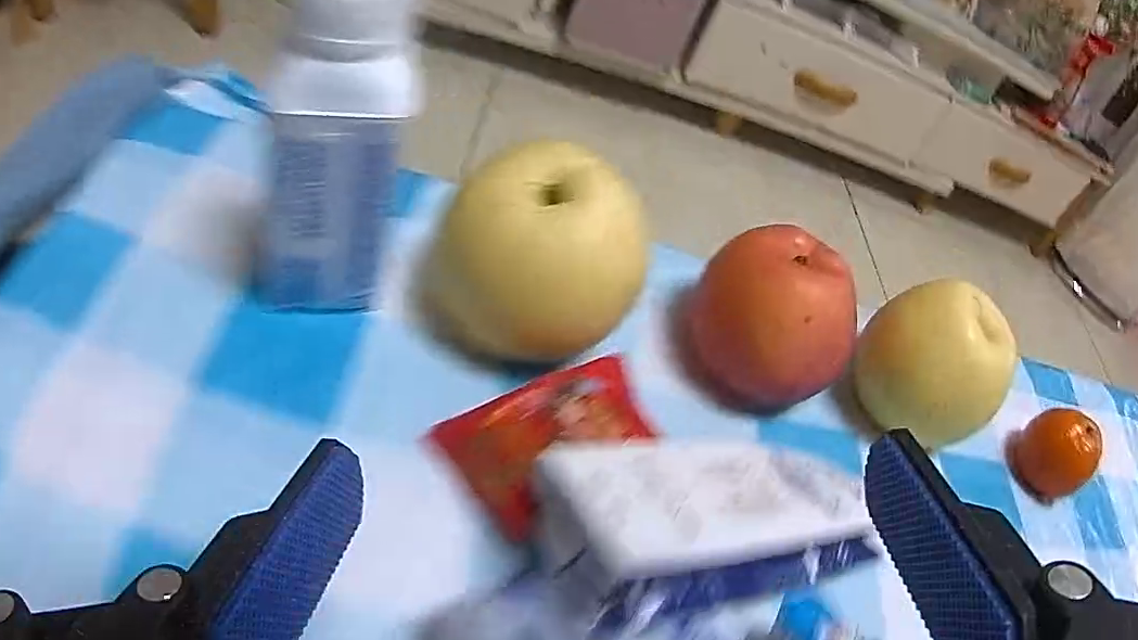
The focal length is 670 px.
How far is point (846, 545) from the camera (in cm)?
20.6
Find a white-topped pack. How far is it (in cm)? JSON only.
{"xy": [699, 508], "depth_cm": 18.1}
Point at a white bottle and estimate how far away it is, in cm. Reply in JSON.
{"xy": [341, 150], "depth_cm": 18.6}
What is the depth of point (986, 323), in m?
0.269
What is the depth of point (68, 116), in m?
0.232
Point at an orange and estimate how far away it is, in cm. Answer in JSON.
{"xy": [1057, 450], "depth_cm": 29.3}
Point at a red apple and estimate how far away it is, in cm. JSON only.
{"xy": [775, 312], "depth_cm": 25.3}
